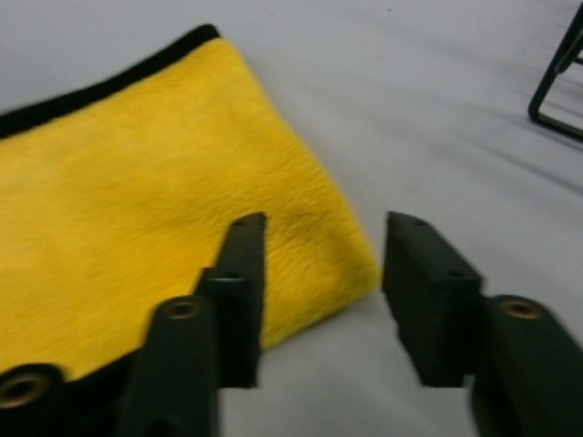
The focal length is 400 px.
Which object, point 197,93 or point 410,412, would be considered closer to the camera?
point 410,412

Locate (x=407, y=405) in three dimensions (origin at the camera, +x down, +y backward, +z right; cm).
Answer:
(5.8, -12.3, 3.6)

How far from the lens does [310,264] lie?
13.2cm

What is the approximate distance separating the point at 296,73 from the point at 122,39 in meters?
0.113

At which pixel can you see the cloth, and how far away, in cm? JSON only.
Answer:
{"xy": [113, 208], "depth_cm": 15.7}

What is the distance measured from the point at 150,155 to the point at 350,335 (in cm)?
10.9

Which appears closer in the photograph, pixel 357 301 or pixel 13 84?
pixel 357 301

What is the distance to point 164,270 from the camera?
5.31 inches

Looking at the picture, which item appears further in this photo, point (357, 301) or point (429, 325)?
point (357, 301)

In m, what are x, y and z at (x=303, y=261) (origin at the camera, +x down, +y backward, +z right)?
(0.014, -0.133, 0.004)

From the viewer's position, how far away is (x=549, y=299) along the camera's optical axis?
135 millimetres

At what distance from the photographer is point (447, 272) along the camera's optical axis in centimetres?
7.2

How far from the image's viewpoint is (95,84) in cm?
20.7

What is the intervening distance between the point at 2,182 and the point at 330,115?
5.90 inches

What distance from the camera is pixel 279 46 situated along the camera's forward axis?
217 millimetres

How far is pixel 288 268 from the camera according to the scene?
13.2 centimetres

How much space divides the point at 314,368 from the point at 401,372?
28 mm

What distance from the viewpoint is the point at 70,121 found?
0.190 m
